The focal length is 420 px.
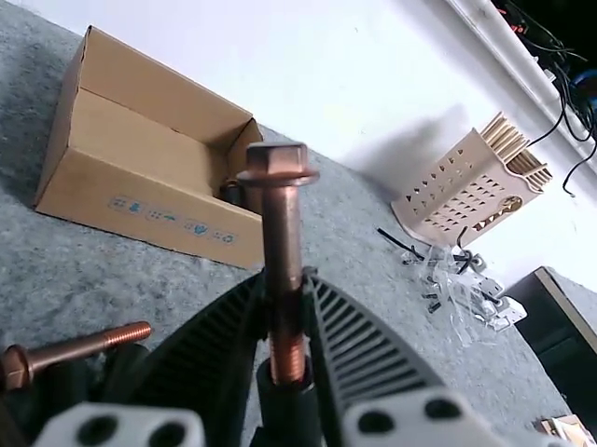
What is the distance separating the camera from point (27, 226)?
8.95 inches

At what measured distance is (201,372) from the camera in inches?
3.58

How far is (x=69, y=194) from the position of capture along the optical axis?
9.12 inches

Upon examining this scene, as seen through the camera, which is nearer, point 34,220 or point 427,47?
point 34,220

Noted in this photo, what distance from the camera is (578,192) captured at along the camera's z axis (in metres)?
1.062

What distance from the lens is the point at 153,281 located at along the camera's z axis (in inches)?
10.20

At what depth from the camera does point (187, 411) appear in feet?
0.264

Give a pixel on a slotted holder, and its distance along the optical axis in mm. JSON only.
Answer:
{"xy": [470, 191], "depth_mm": 631}

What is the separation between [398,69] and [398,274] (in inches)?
10.36

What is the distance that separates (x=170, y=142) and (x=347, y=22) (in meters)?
0.248

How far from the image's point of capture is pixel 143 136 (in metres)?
0.348

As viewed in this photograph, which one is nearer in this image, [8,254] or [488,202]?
[8,254]

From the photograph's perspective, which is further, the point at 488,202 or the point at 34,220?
the point at 488,202

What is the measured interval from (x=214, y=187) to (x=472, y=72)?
43.0 cm

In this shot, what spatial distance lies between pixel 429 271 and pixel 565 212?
31.51 inches

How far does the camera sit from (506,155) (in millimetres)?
665

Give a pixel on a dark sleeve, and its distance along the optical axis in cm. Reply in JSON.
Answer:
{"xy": [283, 395], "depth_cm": 13.2}

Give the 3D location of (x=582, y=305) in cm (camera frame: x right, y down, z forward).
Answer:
(102.2, 29.5, 151.7)

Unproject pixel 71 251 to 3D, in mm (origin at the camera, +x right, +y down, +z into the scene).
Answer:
(-126, 16, 235)
